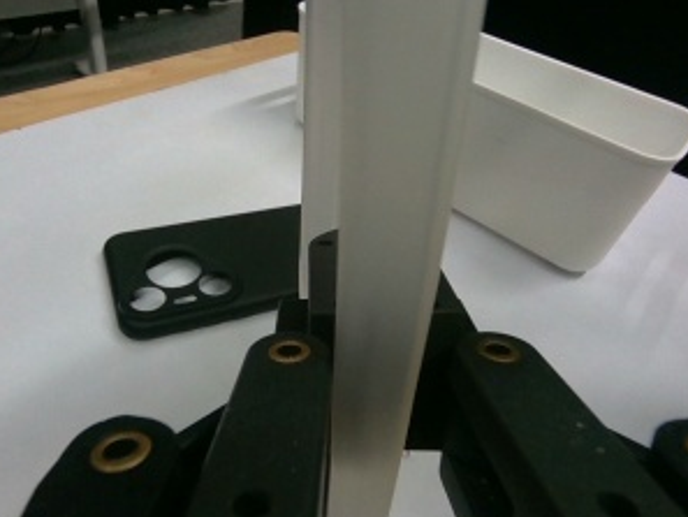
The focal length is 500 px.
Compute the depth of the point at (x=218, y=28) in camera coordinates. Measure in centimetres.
About 232.0 centimetres

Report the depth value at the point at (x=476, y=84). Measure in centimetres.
About 31.3 centimetres

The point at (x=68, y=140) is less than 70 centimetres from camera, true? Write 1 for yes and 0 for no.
1

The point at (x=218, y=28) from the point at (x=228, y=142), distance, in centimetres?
About 221.4 centimetres

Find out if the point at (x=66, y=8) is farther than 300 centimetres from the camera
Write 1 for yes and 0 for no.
0

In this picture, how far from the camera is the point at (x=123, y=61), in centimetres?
About 190.5 centimetres

